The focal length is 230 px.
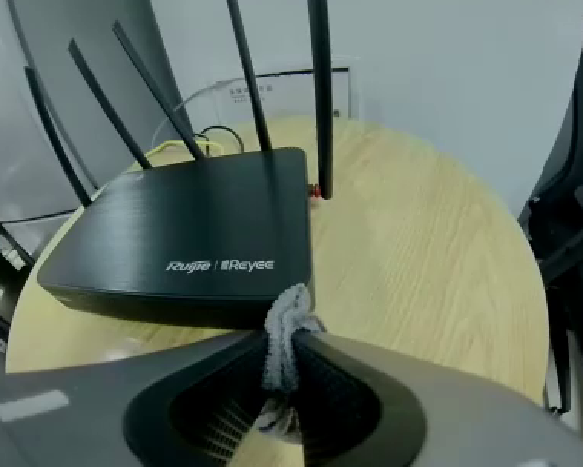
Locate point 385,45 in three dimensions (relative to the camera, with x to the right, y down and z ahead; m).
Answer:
(0.163, -0.316, 0.308)

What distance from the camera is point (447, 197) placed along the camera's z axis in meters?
0.205

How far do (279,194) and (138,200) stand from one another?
0.454ft

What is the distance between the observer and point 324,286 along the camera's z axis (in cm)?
16.0

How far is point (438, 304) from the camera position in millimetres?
137

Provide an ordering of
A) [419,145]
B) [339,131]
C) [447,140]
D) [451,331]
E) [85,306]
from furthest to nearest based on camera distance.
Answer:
1. [447,140]
2. [339,131]
3. [419,145]
4. [85,306]
5. [451,331]

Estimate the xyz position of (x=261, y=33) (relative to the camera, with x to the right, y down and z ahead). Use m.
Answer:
(-0.054, -0.369, 0.339)

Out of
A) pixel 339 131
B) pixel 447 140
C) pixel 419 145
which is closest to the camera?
pixel 419 145

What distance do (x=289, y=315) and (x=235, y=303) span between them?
0.093ft

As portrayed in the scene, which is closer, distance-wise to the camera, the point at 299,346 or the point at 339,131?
the point at 299,346

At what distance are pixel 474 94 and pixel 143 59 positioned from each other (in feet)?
2.617

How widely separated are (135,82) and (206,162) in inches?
20.19

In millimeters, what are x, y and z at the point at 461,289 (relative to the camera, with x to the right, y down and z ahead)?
(119, 41, 141)

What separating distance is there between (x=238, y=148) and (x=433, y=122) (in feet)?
1.213

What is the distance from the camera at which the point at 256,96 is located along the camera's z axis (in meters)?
0.201

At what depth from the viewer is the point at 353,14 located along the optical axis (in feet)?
0.931

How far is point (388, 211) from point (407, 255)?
0.169ft

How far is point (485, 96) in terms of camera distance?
1.006ft

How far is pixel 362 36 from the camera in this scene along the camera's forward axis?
0.307 metres

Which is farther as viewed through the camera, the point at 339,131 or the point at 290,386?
the point at 339,131

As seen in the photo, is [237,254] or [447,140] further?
[447,140]

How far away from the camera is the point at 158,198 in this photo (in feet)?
0.621

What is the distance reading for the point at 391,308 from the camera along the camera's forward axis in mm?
142
